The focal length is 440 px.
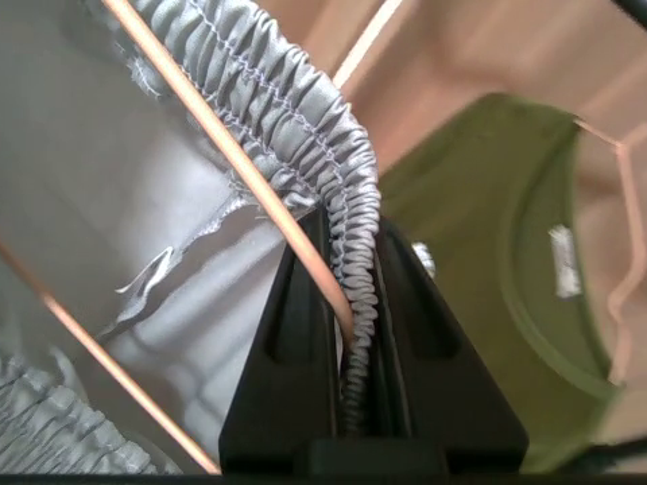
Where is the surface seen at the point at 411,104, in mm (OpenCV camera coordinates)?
(127, -198, 629)

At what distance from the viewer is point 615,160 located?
0.532m

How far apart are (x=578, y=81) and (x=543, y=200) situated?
22.3 cm

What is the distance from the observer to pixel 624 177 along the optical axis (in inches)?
21.07

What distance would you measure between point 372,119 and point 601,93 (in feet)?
0.967

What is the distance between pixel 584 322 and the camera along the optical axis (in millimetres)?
310

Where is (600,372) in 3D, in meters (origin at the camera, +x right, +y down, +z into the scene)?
(0.181, 0.085, 0.288)

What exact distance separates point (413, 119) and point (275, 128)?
54.4 cm

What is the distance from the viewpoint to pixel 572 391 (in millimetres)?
301

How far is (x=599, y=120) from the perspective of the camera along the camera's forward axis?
0.520m

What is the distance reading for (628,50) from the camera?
470 mm

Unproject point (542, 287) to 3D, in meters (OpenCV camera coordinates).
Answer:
(0.173, 0.036, 0.348)

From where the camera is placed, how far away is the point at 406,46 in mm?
577

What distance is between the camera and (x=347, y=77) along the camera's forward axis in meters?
0.654

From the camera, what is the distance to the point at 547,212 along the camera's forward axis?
36.9 centimetres
